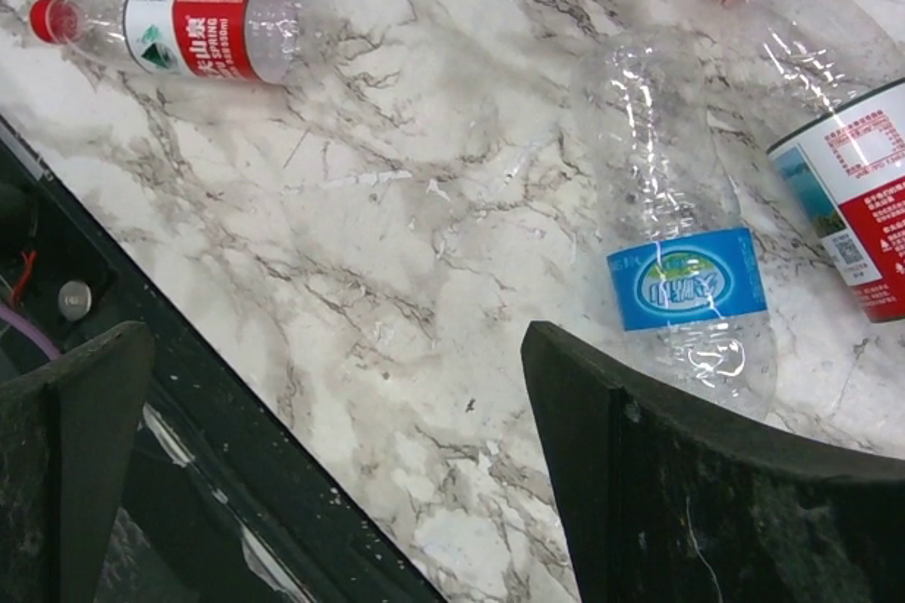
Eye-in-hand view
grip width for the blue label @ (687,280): 1.5 inches
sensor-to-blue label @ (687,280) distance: 11.1 inches
